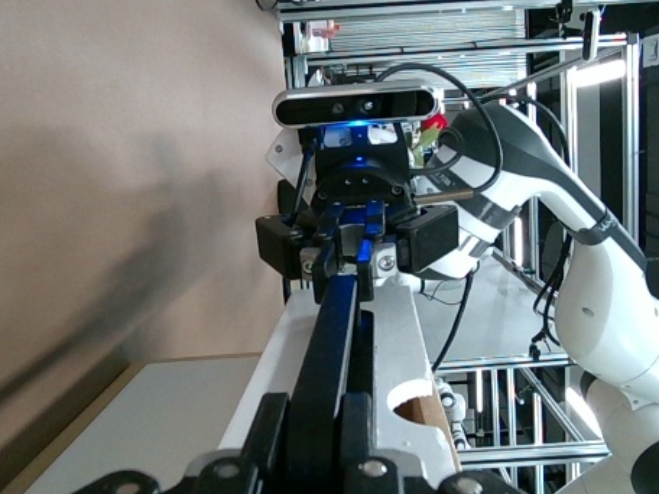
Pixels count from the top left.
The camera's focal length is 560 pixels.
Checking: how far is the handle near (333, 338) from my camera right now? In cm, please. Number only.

17.9

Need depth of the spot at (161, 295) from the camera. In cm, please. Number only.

49.0

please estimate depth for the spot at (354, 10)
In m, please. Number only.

1.272

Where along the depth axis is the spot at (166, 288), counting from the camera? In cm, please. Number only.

50.3

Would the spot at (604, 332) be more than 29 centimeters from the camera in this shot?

yes

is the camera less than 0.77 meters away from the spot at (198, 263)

yes

